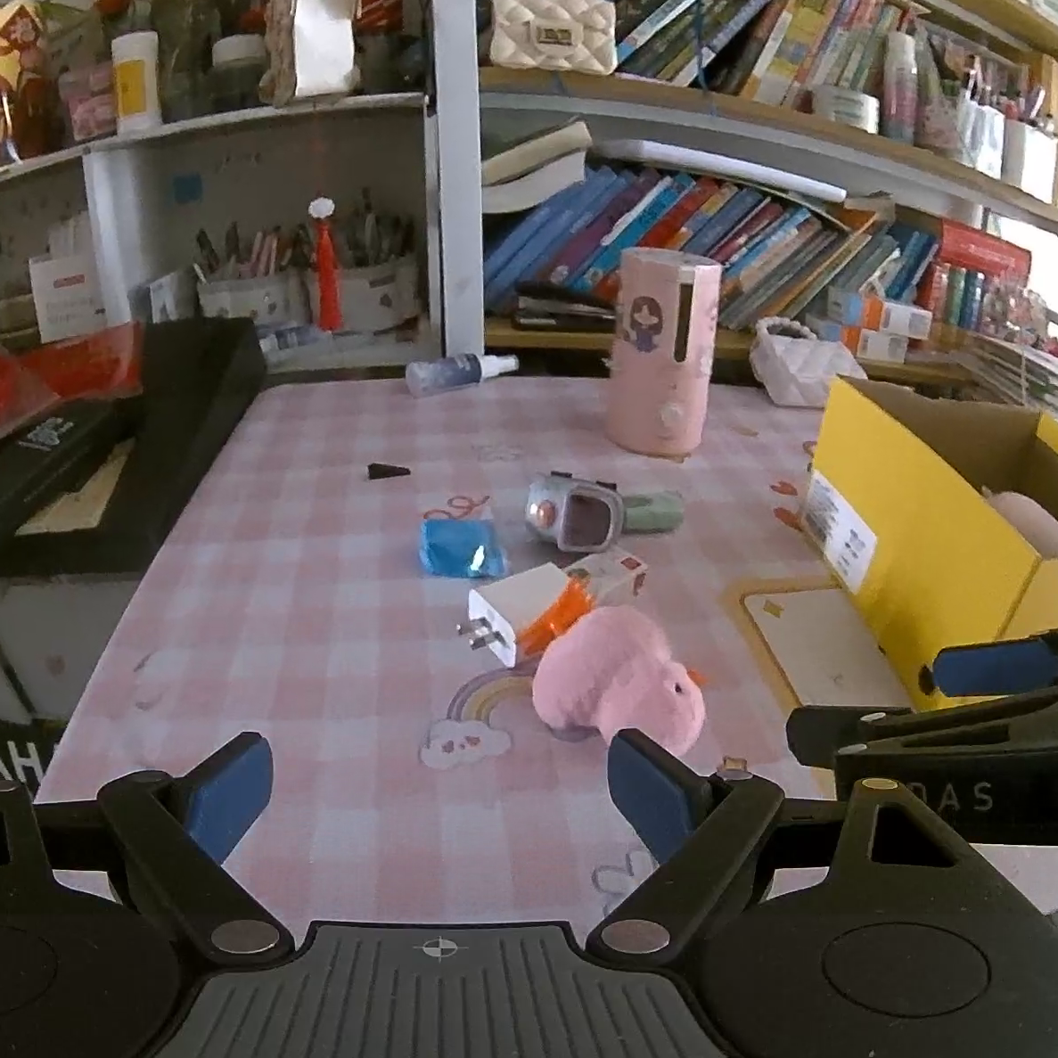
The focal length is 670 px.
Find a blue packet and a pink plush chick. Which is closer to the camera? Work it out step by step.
Blue packet: at (461, 548), depth ≈ 38.5 cm
Pink plush chick: at (615, 680), depth ≈ 27.0 cm
Depths: 27.0 < 38.5
Answer: pink plush chick
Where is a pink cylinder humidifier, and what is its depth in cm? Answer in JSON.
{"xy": [660, 350], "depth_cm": 47.1}
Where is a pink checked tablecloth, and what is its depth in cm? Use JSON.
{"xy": [307, 644], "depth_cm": 35.0}
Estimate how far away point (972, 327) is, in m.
0.70
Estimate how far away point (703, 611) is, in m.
0.36
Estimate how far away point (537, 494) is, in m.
0.39
